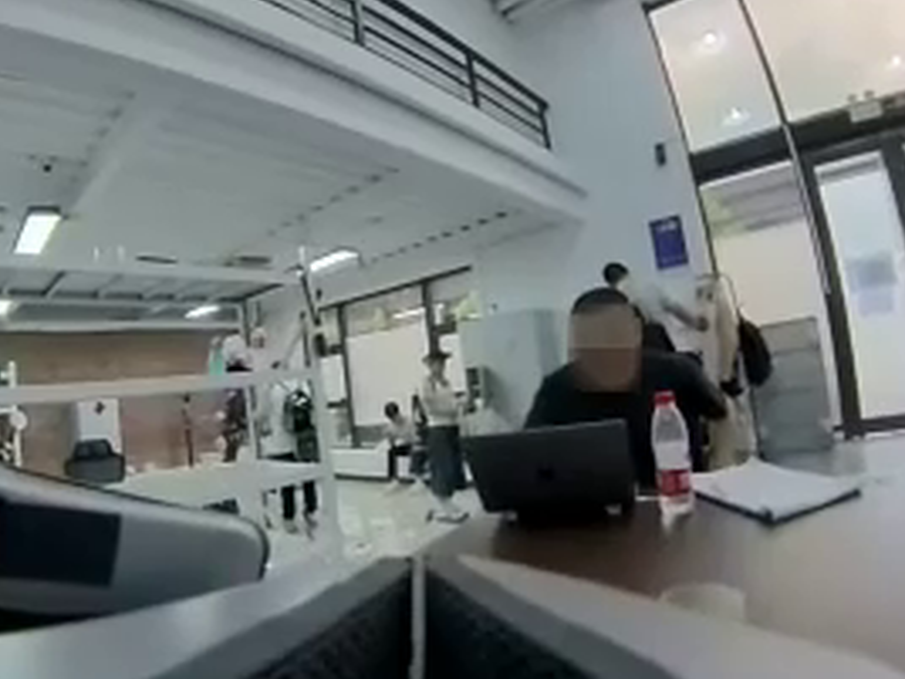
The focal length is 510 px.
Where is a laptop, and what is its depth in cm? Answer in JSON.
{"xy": [548, 471], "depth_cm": 87.5}
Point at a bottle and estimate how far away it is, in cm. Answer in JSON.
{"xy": [670, 434], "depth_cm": 85.5}
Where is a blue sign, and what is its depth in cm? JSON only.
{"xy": [670, 248], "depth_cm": 403.9}
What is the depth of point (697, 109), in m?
4.12
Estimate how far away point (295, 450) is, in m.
4.71
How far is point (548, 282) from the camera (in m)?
4.68
